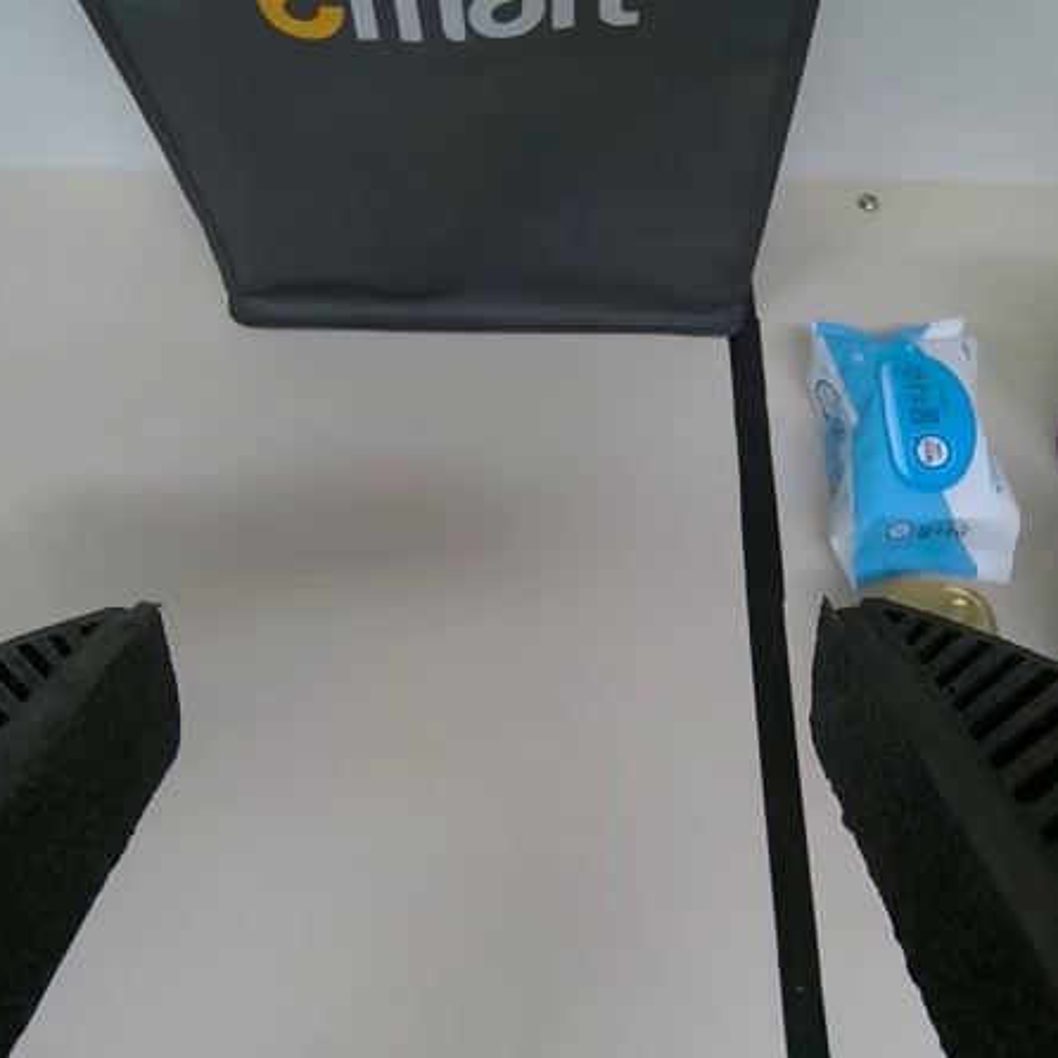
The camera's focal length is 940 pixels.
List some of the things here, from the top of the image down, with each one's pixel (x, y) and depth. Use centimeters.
1. black emart bag: [501, 164]; 44.0 cm
2. blue wet wipes pack: [919, 489]; 44.5 cm
3. gold tin can: [950, 601]; 42.6 cm

